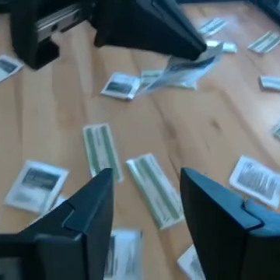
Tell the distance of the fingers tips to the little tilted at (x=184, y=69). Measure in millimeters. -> About 110 millimetres
